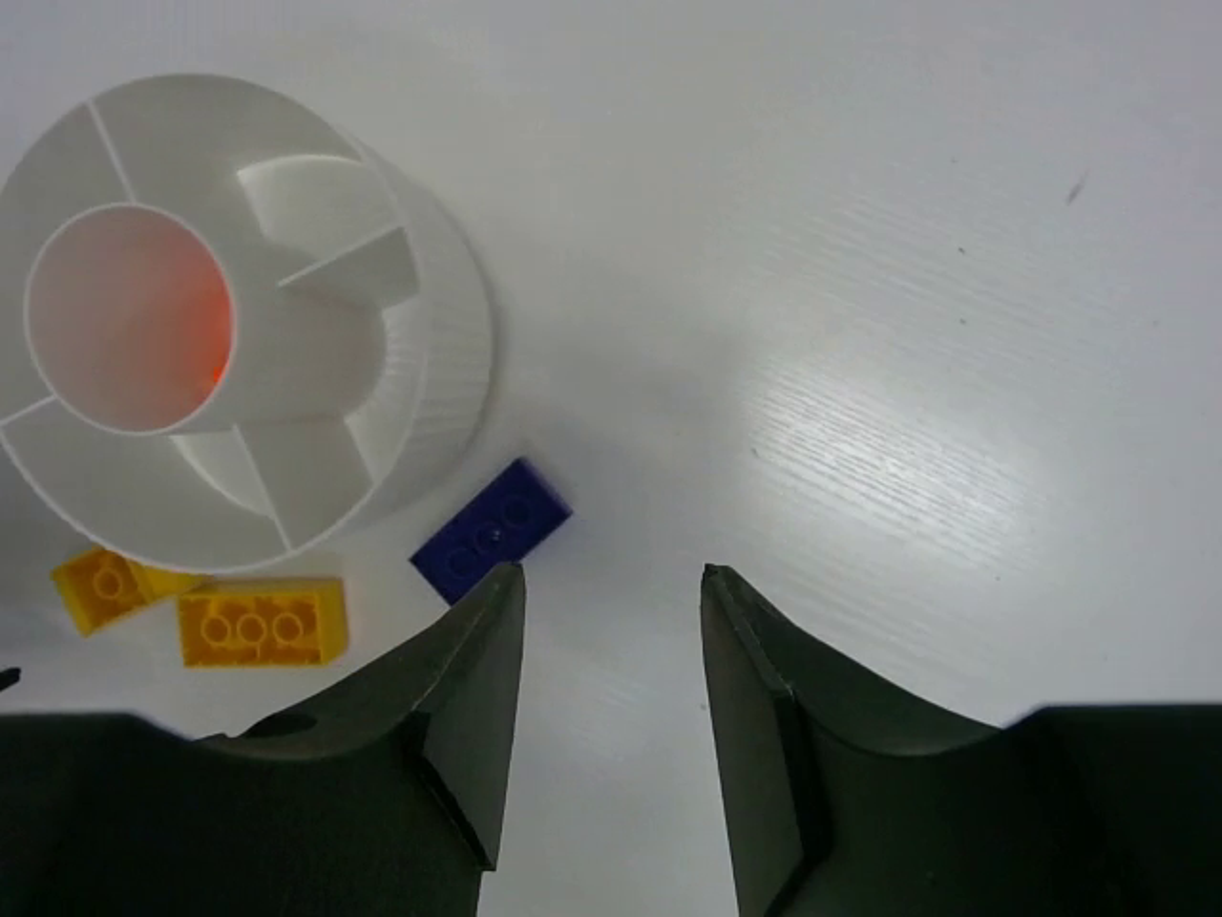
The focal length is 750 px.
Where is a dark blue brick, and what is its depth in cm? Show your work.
Pixel: (516, 511)
Edge pixels: (434, 585), (548, 483)
Apparent size = √((548 − 434)² + (585 − 483)²) = 153 px
True size ≈ 6.5 cm
Distance from the camera = focal length × true size ÷ apparent size = 750 × 6.5 ÷ 153 = 31.9 cm
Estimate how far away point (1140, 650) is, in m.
0.291
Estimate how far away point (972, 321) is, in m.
0.286
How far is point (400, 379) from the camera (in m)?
0.313
